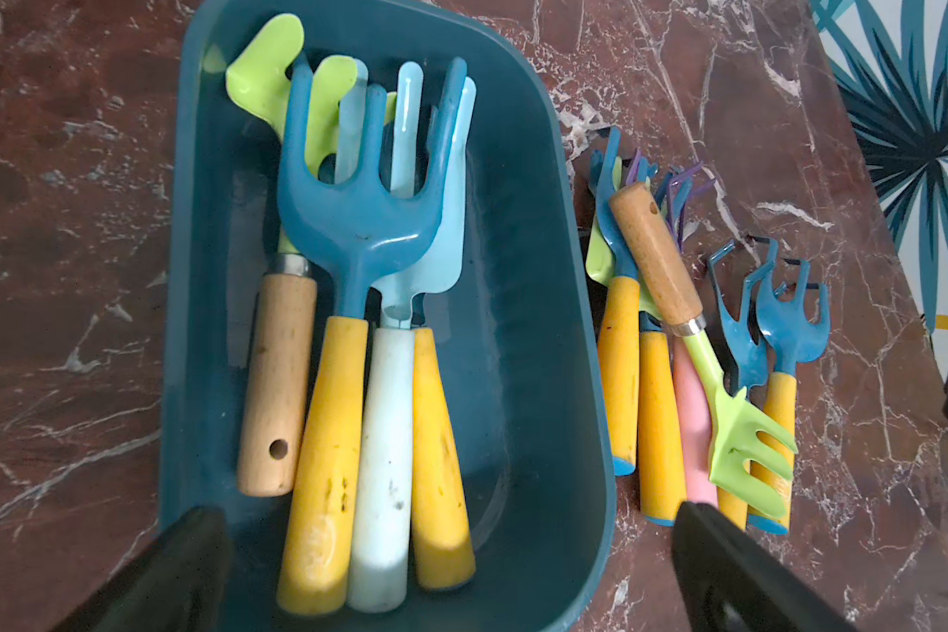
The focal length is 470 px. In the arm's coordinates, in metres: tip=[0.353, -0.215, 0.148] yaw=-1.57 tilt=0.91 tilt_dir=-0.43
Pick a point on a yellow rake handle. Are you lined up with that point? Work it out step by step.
Yellow rake handle: at (322, 464)
Where the gripper would land if lowered straight down: (325, 481)
Error right in the picture ≈ -0.001 m
Error up in the picture ≈ 0.005 m
Picture right, in the arm's axes = (cos(yaw), sin(yaw)) = (cos(-1.57), sin(-1.57)) = (0.001, -1.000)
Picture up, in the arm's axes = (-sin(yaw), cos(yaw)) = (1.000, 0.001)
Move = error right * picture right + error up * picture up = -0.001 * (0.001, -1.000) + 0.005 * (1.000, 0.001) = (0.005, 0.001) m
Goal = tip + move = (0.353, -0.215) + (0.005, 0.001) = (0.358, -0.214) m
Distance to move = sqrt(0.005^2 + 0.001^2) = 0.005 m
Lined up (within 0.02 m)? 0.005 < 0.02, so yes
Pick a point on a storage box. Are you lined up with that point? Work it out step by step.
Storage box: at (512, 383)
Where the gripper would land if lowered straight down: (325, 481)
Error right in the picture ≈ 0.102 m
Error up in the picture ≈ 0.039 m
Picture right, in the arm's axes = (cos(yaw), sin(yaw)) = (cos(-1.57), sin(-1.57)) = (0.001, -1.000)
Picture up, in the arm's axes = (-sin(yaw), cos(yaw)) = (1.000, 0.001)
Move = error right * picture right + error up * picture up = 0.102 * (0.001, -1.000) + 0.039 * (1.000, 0.001) = (0.039, -0.102) m
Goal = tip + move = (0.353, -0.215) + (0.039, -0.102) = (0.392, -0.317) m
Distance to move = sqrt(0.039^2 + (-0.102)^2) = 0.109 m
Lined up (within 0.02 m)? 0.109 >= 0.02, so no
